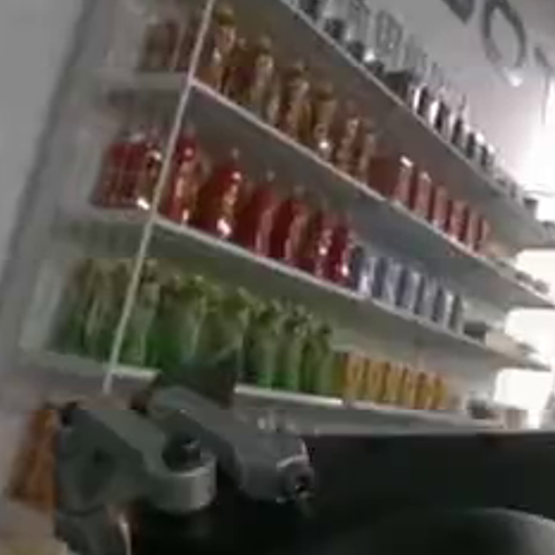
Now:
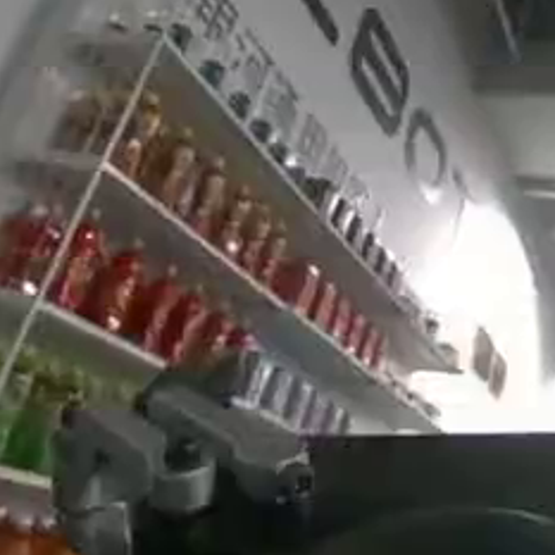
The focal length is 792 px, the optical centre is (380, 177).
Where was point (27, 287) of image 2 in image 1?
[141, 203]
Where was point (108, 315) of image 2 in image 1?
[219, 222]
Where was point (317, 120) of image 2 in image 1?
[390, 13]
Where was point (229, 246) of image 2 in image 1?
[322, 146]
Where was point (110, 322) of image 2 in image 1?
[222, 229]
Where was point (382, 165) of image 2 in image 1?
[461, 51]
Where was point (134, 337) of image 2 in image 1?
[245, 241]
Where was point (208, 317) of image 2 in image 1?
[311, 217]
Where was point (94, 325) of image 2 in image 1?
[207, 233]
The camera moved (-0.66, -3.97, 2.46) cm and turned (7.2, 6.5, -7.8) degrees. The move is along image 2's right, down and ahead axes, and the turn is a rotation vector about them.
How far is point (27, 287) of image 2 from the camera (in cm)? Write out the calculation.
In image 1: (141, 203)
Lens distortion: small
With the camera's turn undone = (141, 203) rotated by (-7.2, -6.5, 7.8) degrees = (28, 266)
Parallax in y = 266 - 287 = -21 px
Pixels from centre = 266 - 177 = 89 px
Depth = (focal length * move down - pixels from centre * move ahead) / parallax = (792 * (-3.97) - 89 * 2.46) / (-21) = (-3144.24 - 218.94) / (-21) = -3363.18 / (-21) = 160.2 cm
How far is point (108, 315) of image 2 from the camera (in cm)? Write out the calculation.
In image 1: (219, 222)
Lens distortion: small
With the camera's turn undone = (219, 222) rotated by (-7.2, -6.5, 7.8) degrees = (108, 296)
Parallax in y = 296 - 315 = -19 px
Pixels from centre = 296 - 177 = 119 px
Depth = (focal length * move down - pixels from centre * move ahead) / parallax = (792 * (-3.97) - 119 * 2.46) / (-19) = (-3144.24 - 292.74) / (-19) = -3436.98 / (-19) = 180.9 cm
